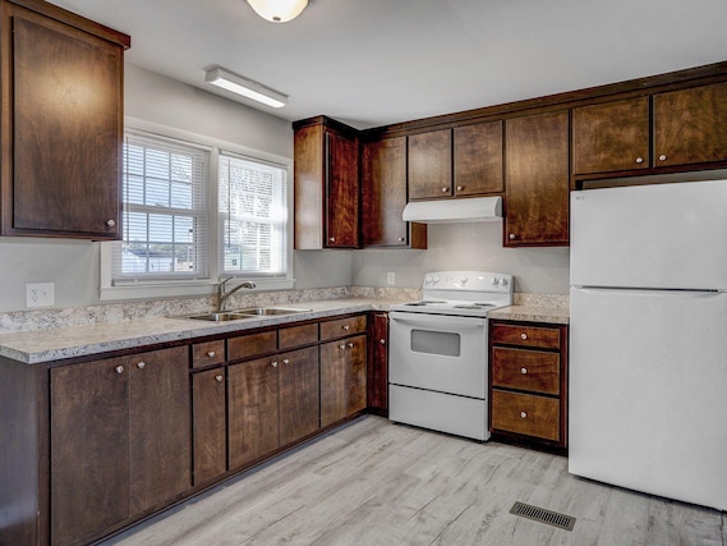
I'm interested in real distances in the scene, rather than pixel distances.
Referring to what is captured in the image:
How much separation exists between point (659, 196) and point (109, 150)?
9.15ft

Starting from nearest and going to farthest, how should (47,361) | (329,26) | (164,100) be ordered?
(47,361)
(329,26)
(164,100)

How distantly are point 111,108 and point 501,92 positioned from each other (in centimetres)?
237

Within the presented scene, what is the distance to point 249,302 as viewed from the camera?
3539mm

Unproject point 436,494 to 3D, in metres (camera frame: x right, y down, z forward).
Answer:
(0.39, 1.17, 2.60)

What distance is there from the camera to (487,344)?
10.8 ft

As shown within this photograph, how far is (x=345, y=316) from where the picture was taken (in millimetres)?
3542

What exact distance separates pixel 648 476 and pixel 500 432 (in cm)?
92

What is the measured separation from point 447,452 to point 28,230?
2.63 meters

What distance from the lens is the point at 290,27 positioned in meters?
2.34

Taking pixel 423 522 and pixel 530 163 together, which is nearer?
pixel 423 522

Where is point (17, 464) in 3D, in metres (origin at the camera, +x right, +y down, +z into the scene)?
(-1.40, 0.77, 1.96)

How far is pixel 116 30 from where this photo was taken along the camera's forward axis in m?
2.37

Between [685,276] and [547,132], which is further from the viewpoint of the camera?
[547,132]

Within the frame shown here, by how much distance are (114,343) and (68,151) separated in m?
0.92

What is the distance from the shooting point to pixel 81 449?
1986 millimetres

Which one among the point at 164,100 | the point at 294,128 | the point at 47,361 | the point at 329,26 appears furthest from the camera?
the point at 294,128

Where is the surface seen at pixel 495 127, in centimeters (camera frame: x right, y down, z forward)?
(96, -106, 359)

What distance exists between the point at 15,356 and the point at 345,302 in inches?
94.7

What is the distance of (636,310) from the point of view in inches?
102

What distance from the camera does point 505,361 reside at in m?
3.24

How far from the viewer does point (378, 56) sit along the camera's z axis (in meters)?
2.68
